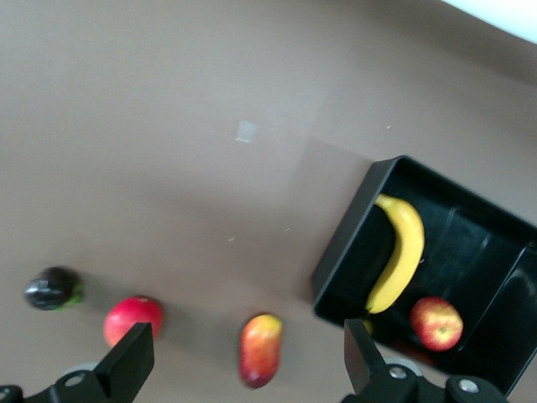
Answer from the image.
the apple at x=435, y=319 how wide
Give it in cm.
Roughly 6.9 cm.

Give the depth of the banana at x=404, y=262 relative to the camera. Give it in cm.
Roughly 48.9 cm.

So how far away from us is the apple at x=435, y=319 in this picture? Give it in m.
Roughly 0.485 m.

